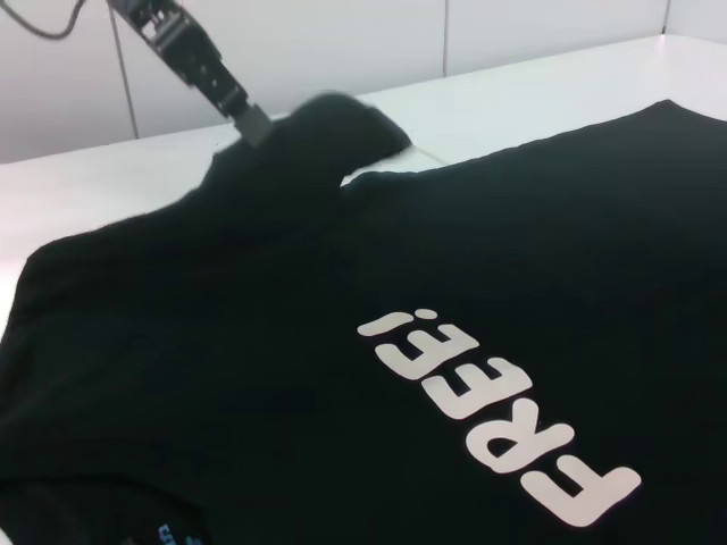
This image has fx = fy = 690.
**what's the real distance the pale panelled wall at (342, 47) to the spot at (638, 349)
[A] 0.584 m
[B] 1.188 m**
[A] 0.584 m

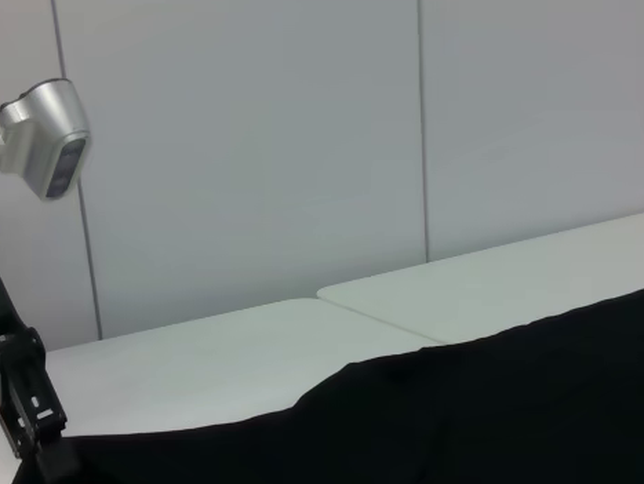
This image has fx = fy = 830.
**what's the real distance the spot at (3, 211) to the pale panelled wall at (257, 105)
[A] 0.695 m
[B] 0.277 m
[C] 0.439 m**
[B] 0.277 m

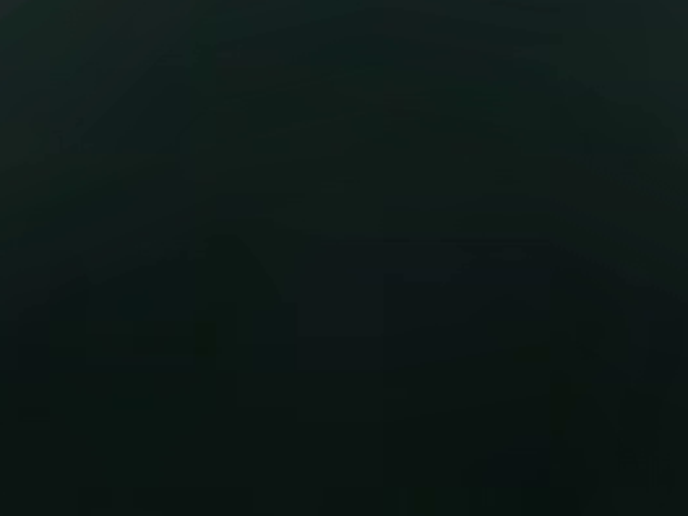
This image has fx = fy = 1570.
**what's the real distance the spot at (660, 376) to the shirt at (410, 175)
[A] 0.100 m
[B] 0.047 m**
[A] 0.100 m

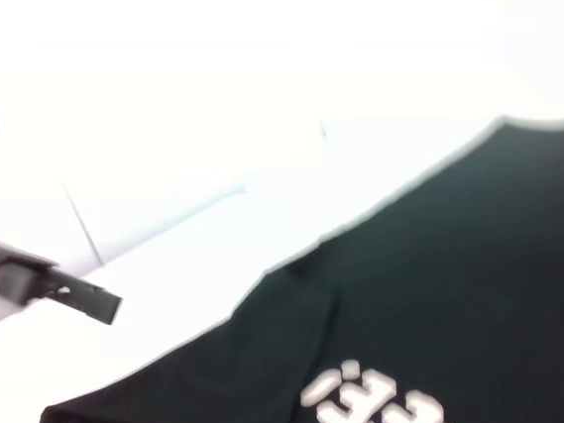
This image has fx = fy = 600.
**what's the real distance the spot at (402, 265) to the spot at (468, 45)
[A] 1.364 m
[B] 0.678 m
[C] 0.337 m
[D] 2.743 m**
[B] 0.678 m

